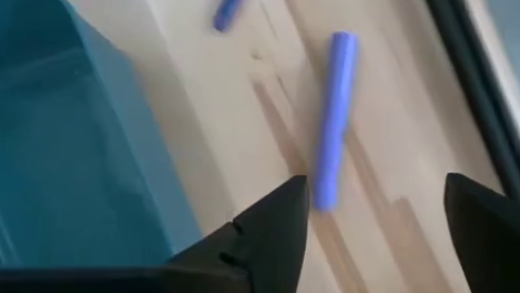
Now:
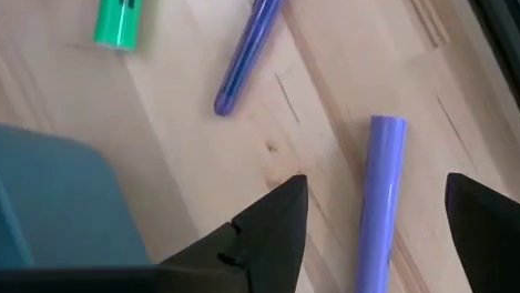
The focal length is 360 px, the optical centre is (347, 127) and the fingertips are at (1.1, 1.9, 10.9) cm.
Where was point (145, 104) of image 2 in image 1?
[157, 19]
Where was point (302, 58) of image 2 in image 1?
out of view
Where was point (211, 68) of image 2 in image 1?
out of view
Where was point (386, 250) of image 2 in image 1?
[340, 140]
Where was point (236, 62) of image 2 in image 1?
out of view
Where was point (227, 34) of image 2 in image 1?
out of view
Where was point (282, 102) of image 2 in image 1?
[265, 24]
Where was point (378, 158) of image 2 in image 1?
[336, 67]
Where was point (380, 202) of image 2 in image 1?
[337, 100]
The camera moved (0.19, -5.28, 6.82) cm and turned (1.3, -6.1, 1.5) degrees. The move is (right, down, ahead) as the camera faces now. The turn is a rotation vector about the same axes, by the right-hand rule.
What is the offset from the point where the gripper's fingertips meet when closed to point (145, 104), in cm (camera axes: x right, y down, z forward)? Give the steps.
Match in image 1: (157, 19)
Lens distortion: small
Corrected for the turn = (157, 19) rotated by (-1.3, 6.1, -1.5) degrees = (202, 37)
Parallax in y = 37 - 104 = -67 px
Pixels from centre = 37 - 127 = -90 px
Depth = (focal length × move down - pixels from centre × move ahead) / parallax = (360 × (-5.28) - (-90) × 6.82) / (-67) = (-1900.8 - (-613.8)) / (-67) = -1287 / (-67) = 19.2 cm
Right of the camera = (x - centre x) × depth / focal length = (145 - 347) × 19.2 / 360 = -10.8 cm
Down from the camera = (y - centre y) × depth / focal length = (104 - 127) × 19.2 / 360 = -1.2 cm
Offset = (right, down, depth) - fingertips = (-10.8, -1.2, 19.2) - (1.1, 1.9, 10.9) = (-11.9, -3.1, 8.3) cm
Between the fingers? no
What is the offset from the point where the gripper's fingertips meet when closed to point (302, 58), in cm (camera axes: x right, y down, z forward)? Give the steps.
Match in image 1: out of view, so can't triangulate
Estimated depth ≈ 19.1 cm
Right of the camera = (x - centre x) × depth / focal length = (302 - 347) × 19.1 / 360 = -2.4 cm
Down from the camera = (y - centre y) × depth / focal length = (58 - 127) × 19.1 / 360 = -3.7 cm
Offset = (right, down, depth) - fingertips = (-2.4, -3.7, 19.1) - (1.1, 1.9, 10.9) = (-3.5, -5.6, 8.2) cm
Between the fingers? no
